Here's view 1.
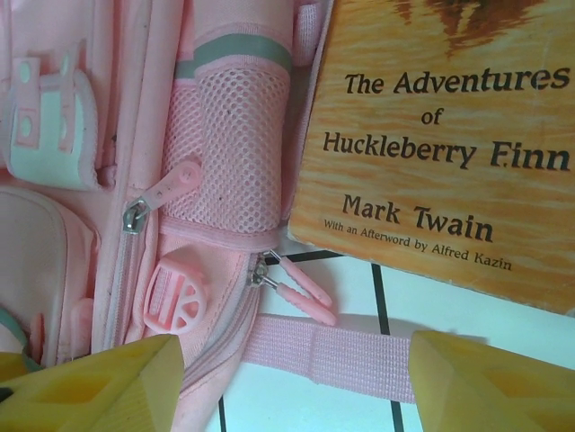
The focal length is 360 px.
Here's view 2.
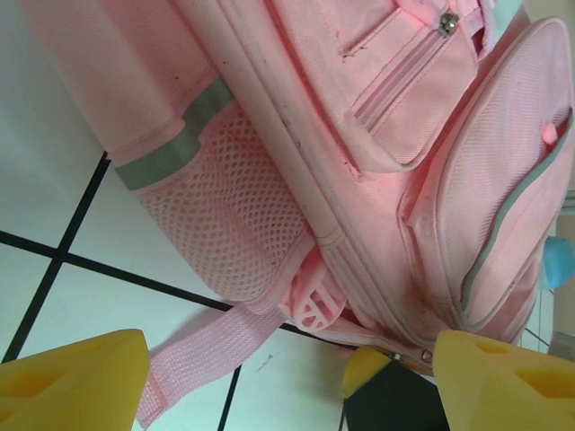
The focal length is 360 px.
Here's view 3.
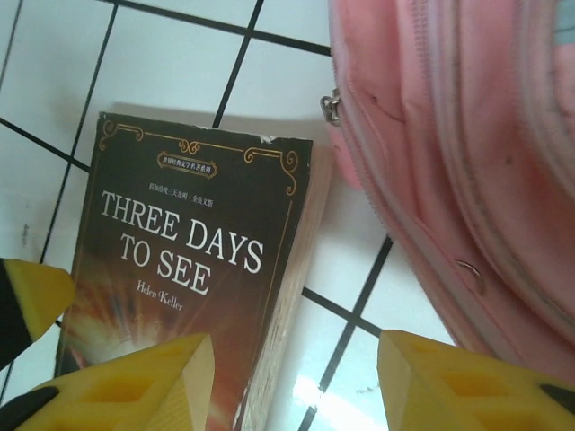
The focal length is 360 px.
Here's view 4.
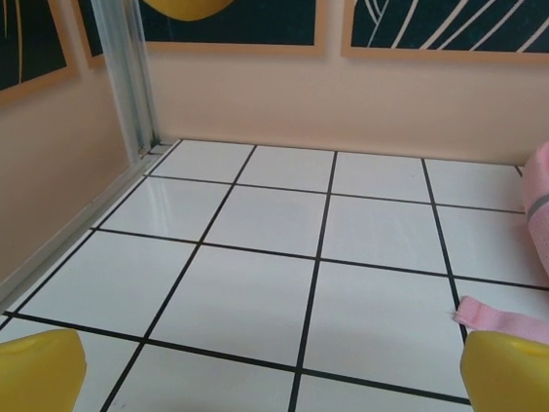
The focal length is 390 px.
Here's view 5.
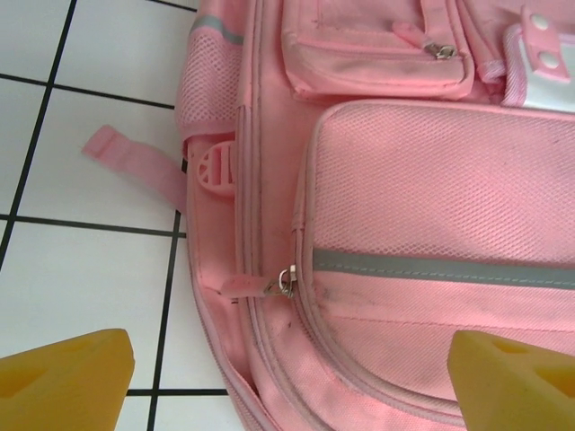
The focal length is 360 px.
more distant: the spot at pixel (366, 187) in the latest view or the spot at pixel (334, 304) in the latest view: spot at pixel (366, 187) in the latest view
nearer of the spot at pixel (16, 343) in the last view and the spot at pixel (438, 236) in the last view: spot at pixel (438, 236) in the last view
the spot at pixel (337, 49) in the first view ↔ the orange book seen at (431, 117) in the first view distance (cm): 5.3
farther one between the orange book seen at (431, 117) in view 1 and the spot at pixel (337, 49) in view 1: spot at pixel (337, 49) in view 1
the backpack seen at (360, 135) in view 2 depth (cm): 13.9
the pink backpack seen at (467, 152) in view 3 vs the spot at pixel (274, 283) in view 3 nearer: pink backpack seen at (467, 152) in view 3
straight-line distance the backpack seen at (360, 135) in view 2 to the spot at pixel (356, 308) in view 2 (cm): 9.5
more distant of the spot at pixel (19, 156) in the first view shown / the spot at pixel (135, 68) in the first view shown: spot at pixel (19, 156) in the first view shown
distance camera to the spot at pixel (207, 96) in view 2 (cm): 12.1
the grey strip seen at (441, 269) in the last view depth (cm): 15.3
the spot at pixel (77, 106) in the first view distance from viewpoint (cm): 18.1
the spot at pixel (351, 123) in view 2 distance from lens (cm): 13.7
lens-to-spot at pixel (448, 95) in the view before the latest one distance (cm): 44.0
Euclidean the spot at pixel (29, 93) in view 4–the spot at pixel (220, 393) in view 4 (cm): 32.9
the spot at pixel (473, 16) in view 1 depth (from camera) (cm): 11.9
